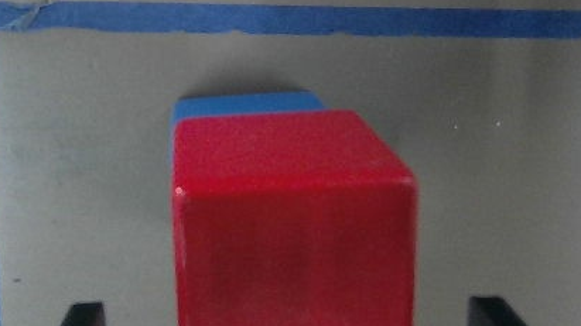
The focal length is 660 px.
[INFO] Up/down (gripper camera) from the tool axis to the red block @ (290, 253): Up
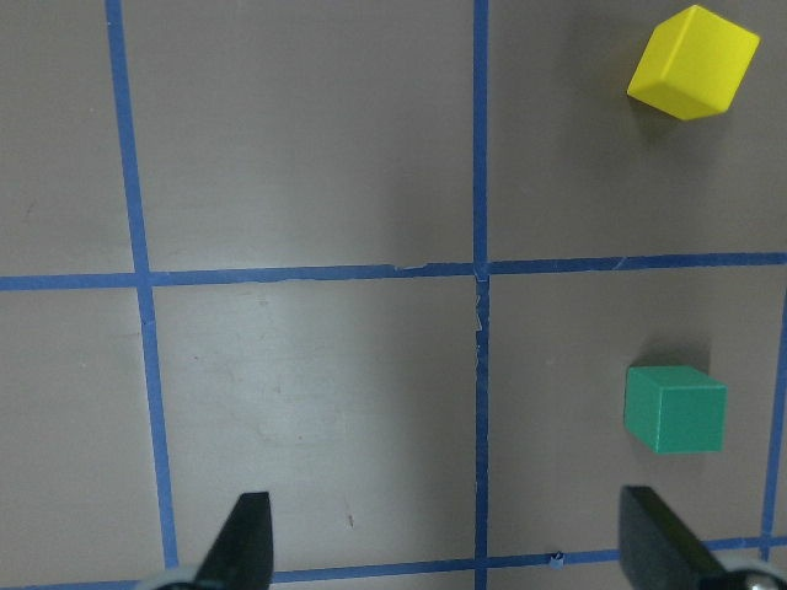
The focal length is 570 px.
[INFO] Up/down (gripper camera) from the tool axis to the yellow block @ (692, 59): Up
